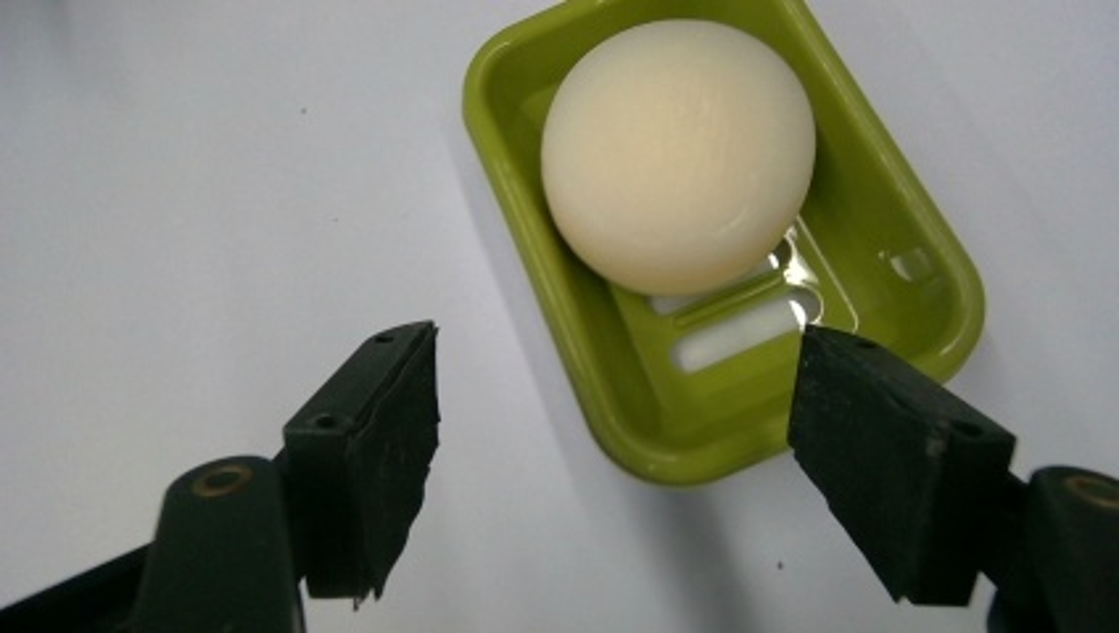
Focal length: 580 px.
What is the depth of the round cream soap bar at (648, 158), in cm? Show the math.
Physical size ≈ 6.4 cm
Edge pixels: (542, 158), (814, 158)
Size in pixels = 814 − 542 = 272 px
Distance = focal length × physical size ÷ size in pixels = 580 × 6.4 ÷ 272 = 13.6 cm
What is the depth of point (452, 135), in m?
0.20
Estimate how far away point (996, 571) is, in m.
0.07
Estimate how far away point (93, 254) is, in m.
0.20
